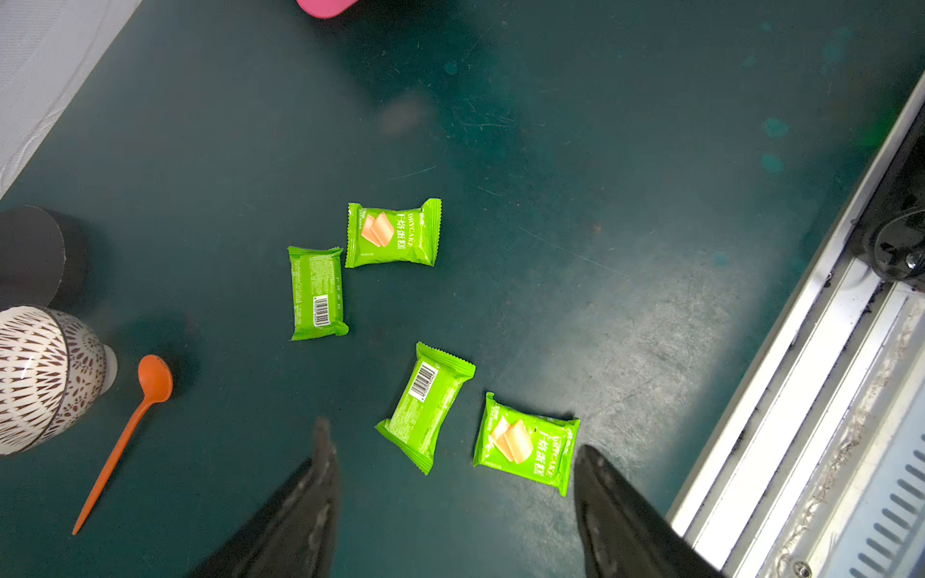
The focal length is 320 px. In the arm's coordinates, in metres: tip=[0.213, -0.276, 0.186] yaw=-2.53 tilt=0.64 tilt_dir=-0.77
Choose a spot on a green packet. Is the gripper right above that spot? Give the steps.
Green packet: pixel (441, 372)
Where the gripper would land: (488, 381)
Gap right in the image ≈ -0.036 m
Gap up in the image ≈ 0.008 m
Image right, in the arm's axes = (cos(yaw), sin(yaw)) = (cos(-2.53), sin(-2.53)) = (-0.819, -0.574)
Image up, in the arm's axes = (-sin(yaw), cos(yaw)) = (0.574, -0.819)
Move = gap right × image right + gap up × image up = -0.036 × (-0.819, -0.574) + 0.008 × (0.574, -0.819) = (0.034, 0.014) m
Target = tip + move = (0.213, -0.276) + (0.034, 0.014) = (0.247, -0.262) m
Length of the move = √(0.034² + 0.014²) = 0.037 m
Lined up (within 0.02 m)? 0.037 ≥ 0.02, so no
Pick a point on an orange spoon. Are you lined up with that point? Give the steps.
Orange spoon: pixel (155, 378)
Where the gripper would land: (488, 381)
Gap right in the image ≈ -0.300 m
Gap up in the image ≈ 0.001 m
Image right, in the arm's axes = (cos(yaw), sin(yaw)) = (cos(-2.53), sin(-2.53)) = (-0.819, -0.574)
Image up, in the arm's axes = (-sin(yaw), cos(yaw)) = (0.574, -0.819)
Move = gap right × image right + gap up × image up = -0.300 × (-0.819, -0.574) + 0.001 × (0.574, -0.819) = (0.246, 0.171) m
Target = tip + move = (0.213, -0.276) + (0.246, 0.171) = (0.459, -0.105) m
Length of the move = √(0.246² + 0.171²) = 0.300 m
Lined up (within 0.02 m)? 0.300 ≥ 0.02, so no
